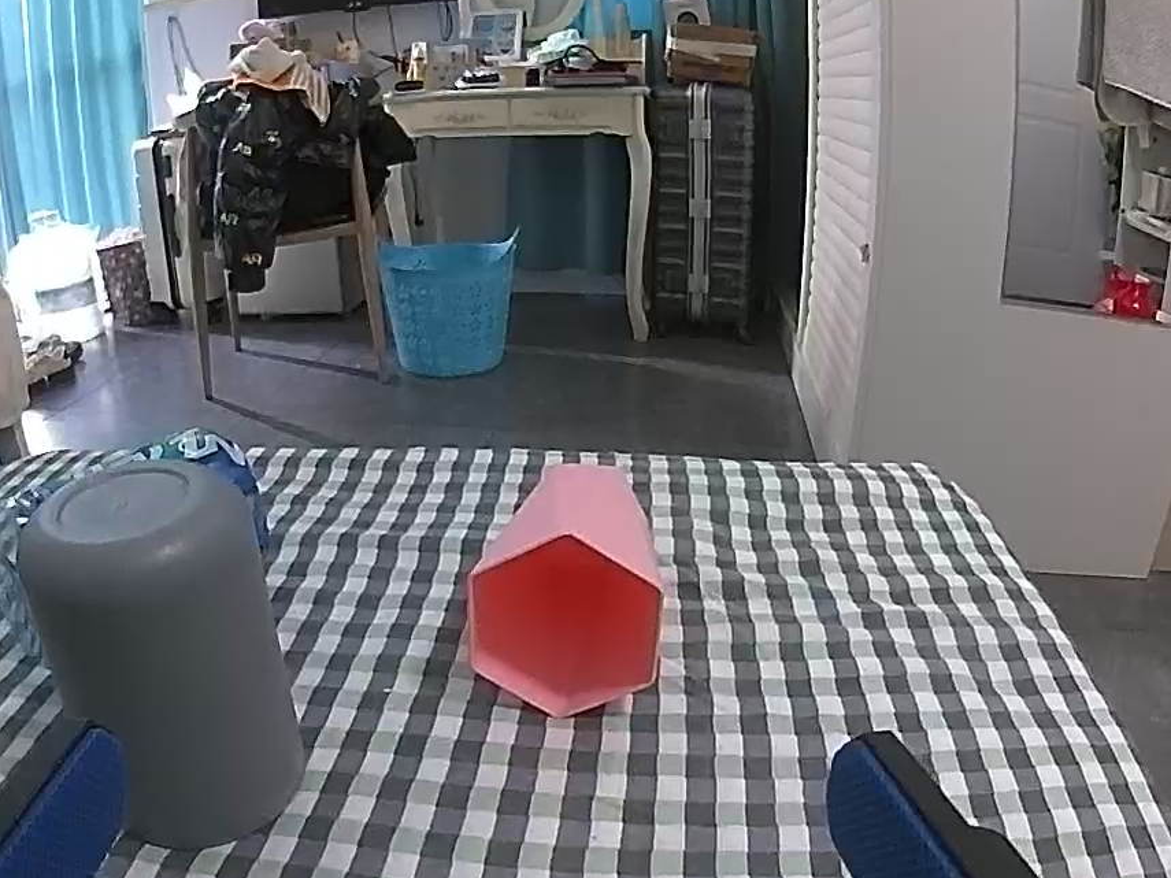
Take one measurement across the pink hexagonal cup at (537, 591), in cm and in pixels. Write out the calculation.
True size ≈ 6.2 cm
Edge pixels: (467, 591), (663, 591)
Apparent size = 663 − 467 = 196 px
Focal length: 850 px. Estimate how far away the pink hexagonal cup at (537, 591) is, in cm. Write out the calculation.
Distance = focal length × true size ÷ apparent size = 850 × 6.2 ÷ 196 = 26.9 cm
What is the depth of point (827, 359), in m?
1.46
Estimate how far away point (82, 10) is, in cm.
278.6
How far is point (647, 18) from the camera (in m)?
2.25
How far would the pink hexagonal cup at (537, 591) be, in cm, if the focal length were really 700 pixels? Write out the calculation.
Distance = focal length × true size ÷ apparent size = 700 × 6.2 ÷ 196 = 22.1 cm
